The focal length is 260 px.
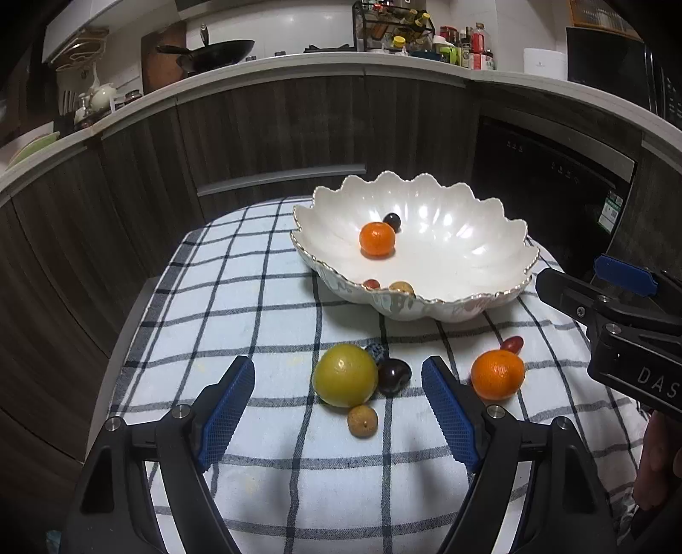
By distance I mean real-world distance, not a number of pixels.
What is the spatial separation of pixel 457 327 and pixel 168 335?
0.30 m

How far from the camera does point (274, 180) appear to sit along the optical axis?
2.577 feet

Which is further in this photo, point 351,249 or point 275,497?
point 351,249

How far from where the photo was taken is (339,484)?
140 millimetres

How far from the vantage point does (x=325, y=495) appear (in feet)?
0.44

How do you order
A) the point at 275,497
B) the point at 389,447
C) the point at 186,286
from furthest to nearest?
the point at 186,286, the point at 389,447, the point at 275,497

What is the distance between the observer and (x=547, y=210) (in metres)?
0.50

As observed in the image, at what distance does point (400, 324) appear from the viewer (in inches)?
9.67

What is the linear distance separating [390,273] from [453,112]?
775mm

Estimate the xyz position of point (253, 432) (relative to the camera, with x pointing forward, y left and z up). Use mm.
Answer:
(169, 63, -107)

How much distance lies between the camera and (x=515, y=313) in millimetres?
242

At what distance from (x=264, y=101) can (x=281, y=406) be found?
0.79 m

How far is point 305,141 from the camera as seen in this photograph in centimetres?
71.7

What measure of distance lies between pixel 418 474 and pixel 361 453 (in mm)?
44

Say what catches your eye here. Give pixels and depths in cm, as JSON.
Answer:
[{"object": "checked cloth", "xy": [239, 298], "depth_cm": 27.7}, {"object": "small tan fruit", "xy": [362, 420], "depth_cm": 16.0}, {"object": "dark plum-like fruit", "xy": [393, 376], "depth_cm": 18.5}, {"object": "mandarin", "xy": [498, 374], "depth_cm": 16.1}, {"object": "scalloped white bowl", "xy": [469, 256], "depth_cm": 31.1}, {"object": "yellow-green fruit", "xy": [345, 375], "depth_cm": 16.5}]

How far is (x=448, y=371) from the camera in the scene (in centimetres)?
9.8

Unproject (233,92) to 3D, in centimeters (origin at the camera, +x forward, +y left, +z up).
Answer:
(56.4, 30.6, 57.9)

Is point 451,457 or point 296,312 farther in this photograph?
point 296,312
